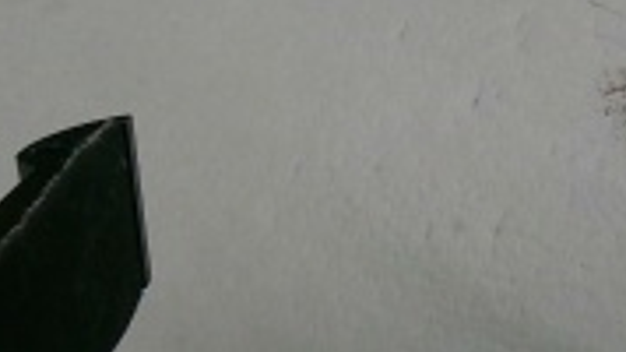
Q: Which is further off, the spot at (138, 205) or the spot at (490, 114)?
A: the spot at (490, 114)
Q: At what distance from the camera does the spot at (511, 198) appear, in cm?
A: 15.2 centimetres
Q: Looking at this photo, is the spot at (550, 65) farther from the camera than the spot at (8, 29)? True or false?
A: false
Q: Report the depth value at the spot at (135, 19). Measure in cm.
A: 20.1 centimetres
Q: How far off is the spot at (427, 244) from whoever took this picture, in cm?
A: 15.0 centimetres
